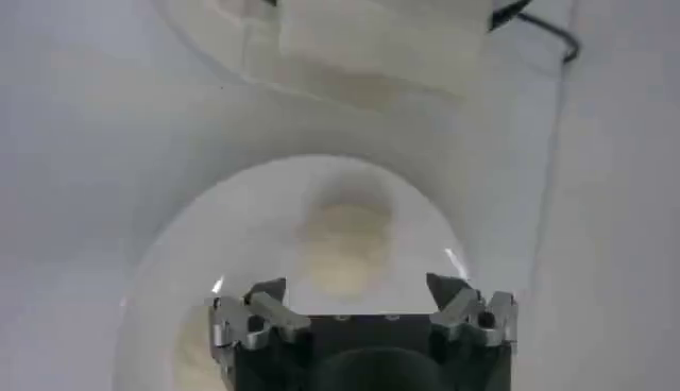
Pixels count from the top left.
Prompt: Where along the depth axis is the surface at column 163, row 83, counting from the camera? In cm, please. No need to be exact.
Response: 27 centimeters

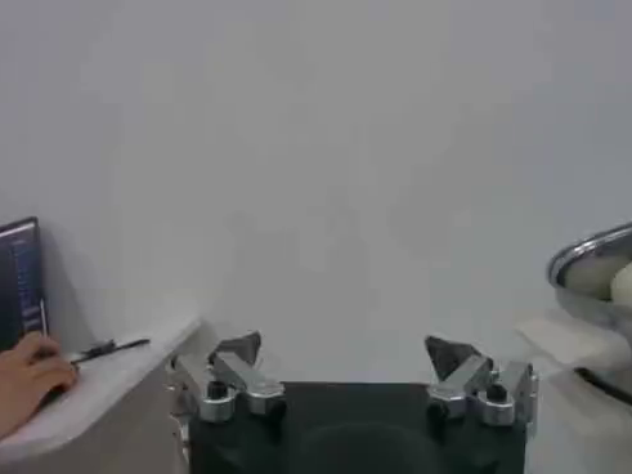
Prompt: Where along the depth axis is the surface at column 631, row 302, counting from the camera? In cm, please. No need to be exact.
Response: 40 centimeters

